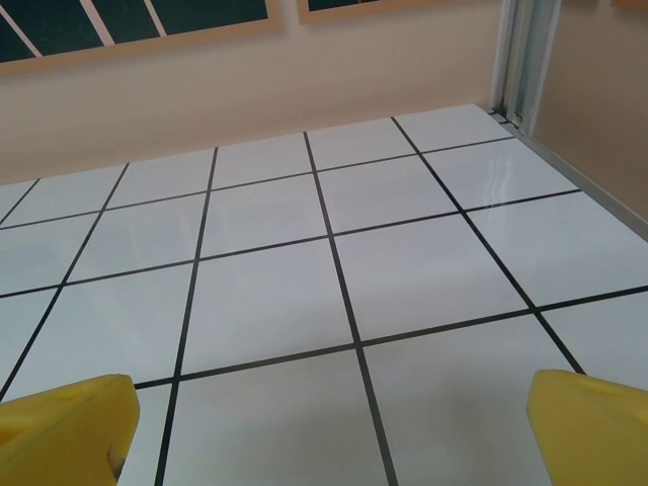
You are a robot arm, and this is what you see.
In this picture, how far from the camera is the point at (275, 94), in mm?

451

Measure the point at (275, 94) to the point at (194, 429), straight line. Measure in mm.

369

depth of the point at (251, 17)
Measure in mm.

405

Compared with the point at (194, 429), is the point at (59, 222) closer to the camera?

nope

Tell me how far it is between the point at (251, 17) and the point at (512, 370). Measure in mm.

398

If you measured straight from the point at (59, 222) to the point at (25, 165) with a ruler, what would you get, in mm?

165

